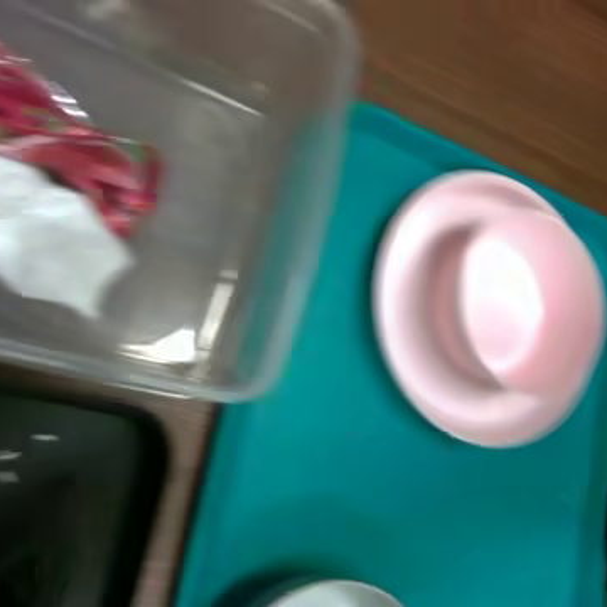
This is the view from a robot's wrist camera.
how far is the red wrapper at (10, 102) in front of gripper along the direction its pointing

18.7 cm

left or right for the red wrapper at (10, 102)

Left

